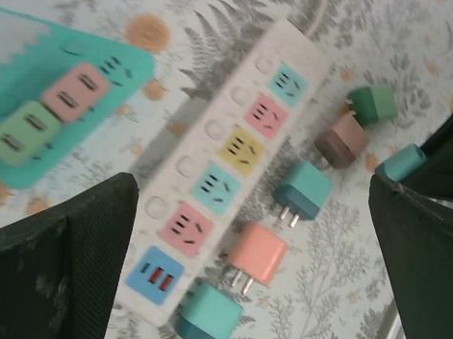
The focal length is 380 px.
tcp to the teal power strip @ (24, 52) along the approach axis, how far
14.2 cm
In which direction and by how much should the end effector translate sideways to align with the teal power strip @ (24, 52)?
Left: 17.0 cm
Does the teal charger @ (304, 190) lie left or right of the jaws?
Right
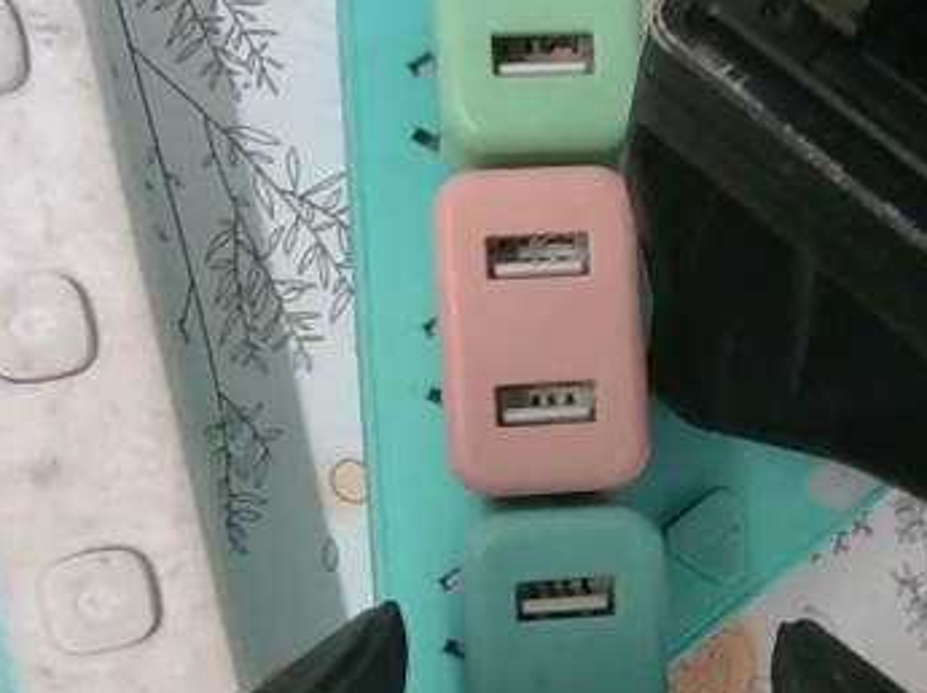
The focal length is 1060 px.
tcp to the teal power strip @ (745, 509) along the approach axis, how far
3.4 cm
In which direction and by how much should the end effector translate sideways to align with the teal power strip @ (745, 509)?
Right: 2.6 cm
